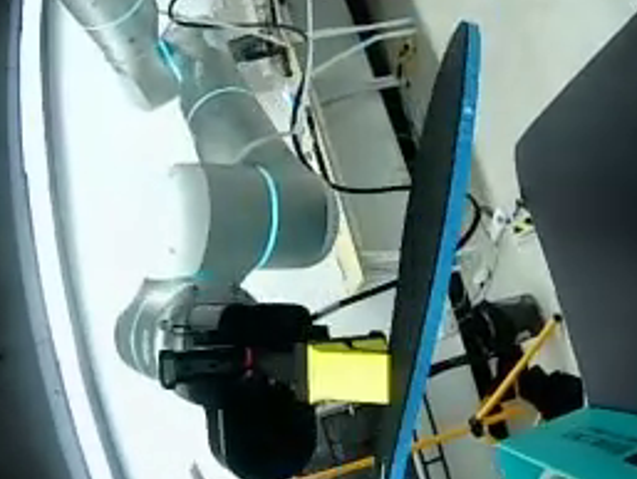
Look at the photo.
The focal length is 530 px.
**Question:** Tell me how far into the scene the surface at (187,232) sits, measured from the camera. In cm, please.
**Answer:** 37.9 cm

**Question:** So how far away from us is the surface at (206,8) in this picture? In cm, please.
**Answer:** 377.6 cm

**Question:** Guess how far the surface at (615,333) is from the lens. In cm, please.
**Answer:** 56.1 cm

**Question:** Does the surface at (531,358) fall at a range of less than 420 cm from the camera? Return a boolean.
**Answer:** true

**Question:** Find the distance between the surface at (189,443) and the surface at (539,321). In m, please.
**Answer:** 2.176 m

